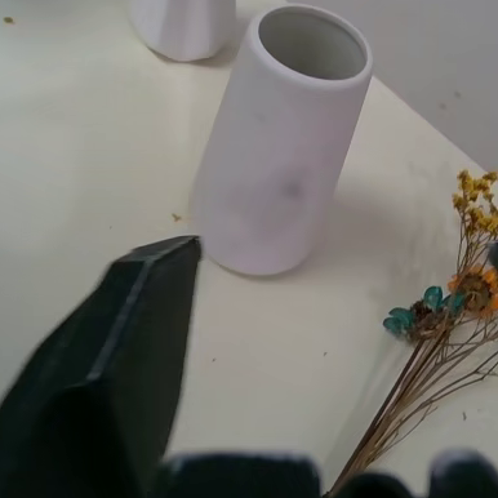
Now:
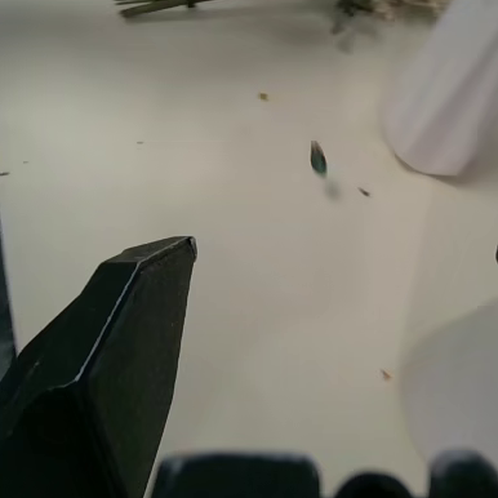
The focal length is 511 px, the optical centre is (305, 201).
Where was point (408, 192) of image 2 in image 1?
[171, 81]
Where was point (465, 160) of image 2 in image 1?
[212, 40]
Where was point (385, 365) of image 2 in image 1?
[174, 213]
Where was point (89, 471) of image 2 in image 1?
on the gripper
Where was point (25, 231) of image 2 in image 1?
out of view
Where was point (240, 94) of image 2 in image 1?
out of view
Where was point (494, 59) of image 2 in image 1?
out of view
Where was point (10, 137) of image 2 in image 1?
out of view
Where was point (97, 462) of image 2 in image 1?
on the gripper
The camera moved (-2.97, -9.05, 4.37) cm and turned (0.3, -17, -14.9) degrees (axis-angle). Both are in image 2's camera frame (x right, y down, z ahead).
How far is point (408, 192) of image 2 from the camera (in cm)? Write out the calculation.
Same point in image 1: (171, 81)
Lens distortion: small
Corrected for the turn = (171, 81) rotated by (-0.3, 17, 14.9) degrees = (358, 76)
Parallax in y = 76 - 192 = -116 px
Pixels from centre = 76 - 201 = -125 px
Depth = (focal length * move down - pixels from centre * move ahead) / parallax = (511 * (-9.05) - (-125) * 4.37) / (-116) = (-4624.55 - (-546.25)) / (-116) = -4078.3 / (-116) = 35.2 cm
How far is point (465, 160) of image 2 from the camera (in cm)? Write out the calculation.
Same point in image 1: (212, 40)
Lens distortion: small
Corrected for the turn = (212, 40) rotated by (-0.3, 17, 14.9) degrees = (408, 44)
Parallax in y = 44 - 160 = -116 px
Pixels from centre = 44 - 201 = -157 px
Depth = (focal length * move down - pixels from centre * move ahead) / parallax = (511 * (-9.05) - (-157) * 4.37) / (-116) = (-4624.55 - (-686.09)) / (-116) = -3938.46 / (-116) = 34.0 cm
